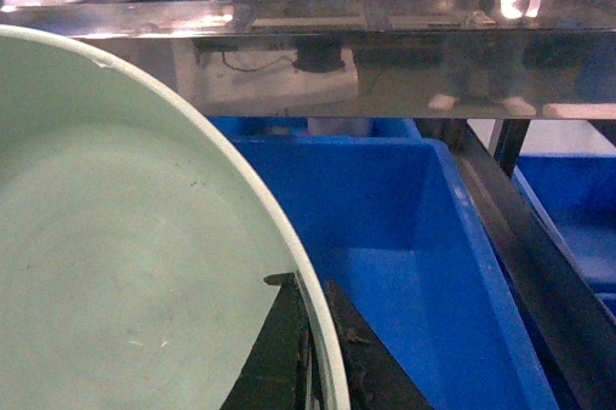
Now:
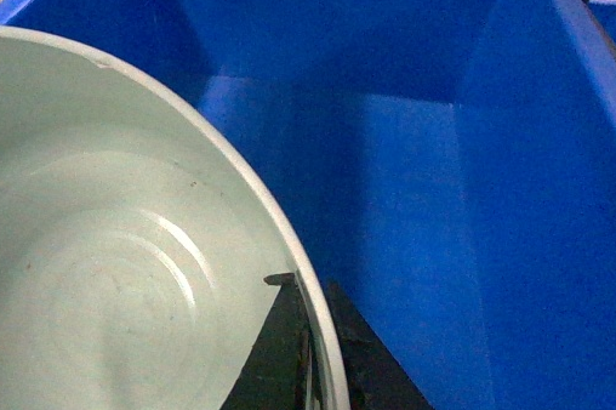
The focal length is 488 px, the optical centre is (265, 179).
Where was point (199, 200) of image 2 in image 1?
moved
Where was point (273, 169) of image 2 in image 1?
hidden
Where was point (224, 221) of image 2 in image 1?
moved
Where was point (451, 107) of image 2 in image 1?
[411, 252]
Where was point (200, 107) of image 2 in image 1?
hidden
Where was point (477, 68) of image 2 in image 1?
[421, 225]
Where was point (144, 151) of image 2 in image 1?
moved
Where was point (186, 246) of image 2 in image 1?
moved
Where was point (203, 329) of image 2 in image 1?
moved
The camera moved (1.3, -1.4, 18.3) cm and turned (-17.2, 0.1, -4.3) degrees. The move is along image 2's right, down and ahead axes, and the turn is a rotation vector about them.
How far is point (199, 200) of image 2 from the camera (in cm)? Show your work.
In image 1: it moved, so can't triangulate
Depth ≈ 10.7 cm
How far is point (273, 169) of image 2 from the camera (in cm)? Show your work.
In image 1: hidden, so can't triangulate
Depth ≈ 43.9 cm
